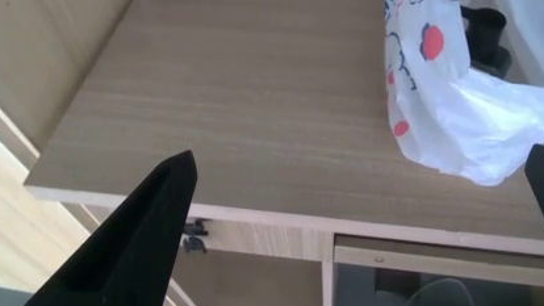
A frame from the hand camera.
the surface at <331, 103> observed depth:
50 centimetres
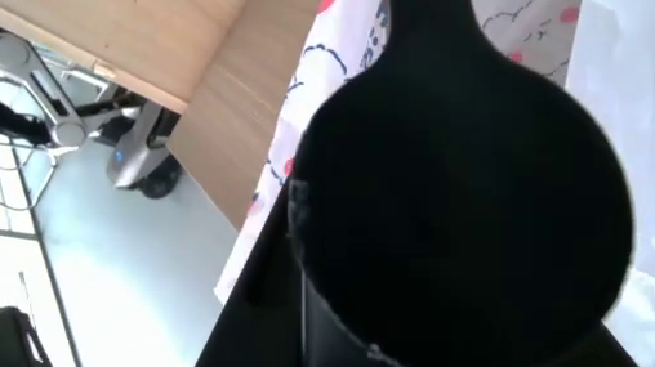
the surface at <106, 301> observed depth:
194 centimetres
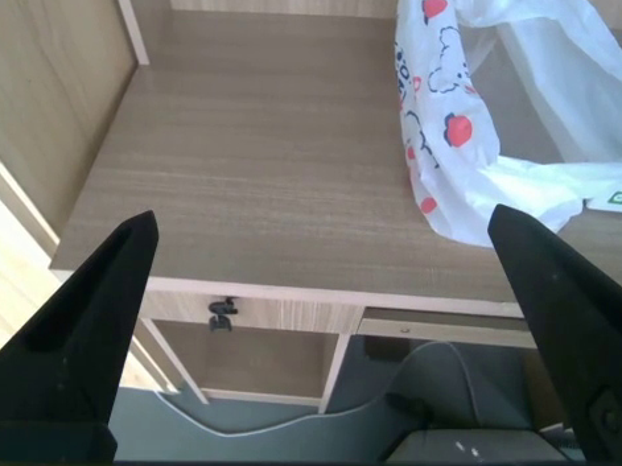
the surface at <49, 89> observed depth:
43 centimetres
